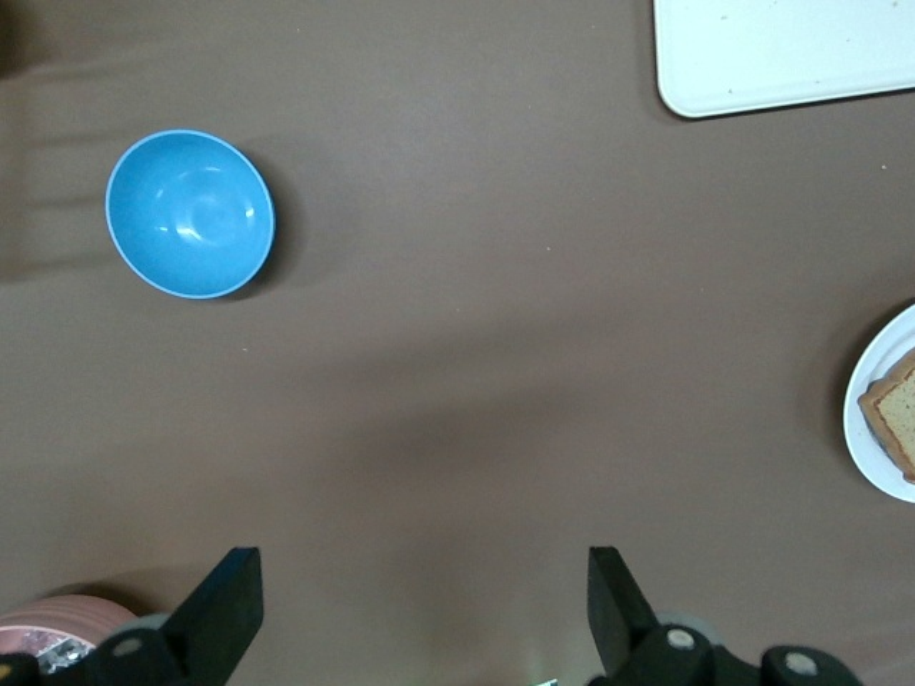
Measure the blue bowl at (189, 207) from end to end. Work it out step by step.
True size ≈ 13.4 cm
Opposite edges: (134, 269), (245, 158)
Size in pixels = √((245 - 134)² + (269 - 158)²) = 157 px
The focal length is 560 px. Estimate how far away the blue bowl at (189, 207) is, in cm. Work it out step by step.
Depth = focal length × true size / size in pixels = 560 × 13.4 / 157 = 47.8 cm
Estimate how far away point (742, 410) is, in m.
0.566
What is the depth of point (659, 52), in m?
0.483
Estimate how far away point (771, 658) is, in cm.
9.7
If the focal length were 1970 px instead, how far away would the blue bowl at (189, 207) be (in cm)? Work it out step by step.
Depth = focal length × true size / size in pixels = 1970 × 13.4 / 157 = 168.1 cm
